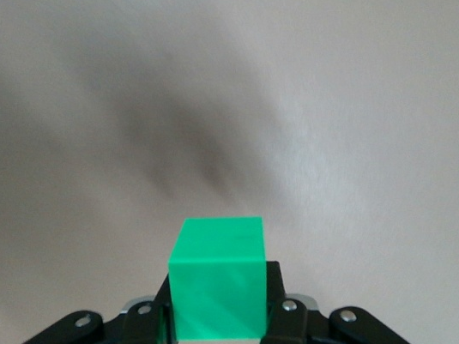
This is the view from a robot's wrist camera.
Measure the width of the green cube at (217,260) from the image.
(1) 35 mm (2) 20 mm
(1) 35 mm

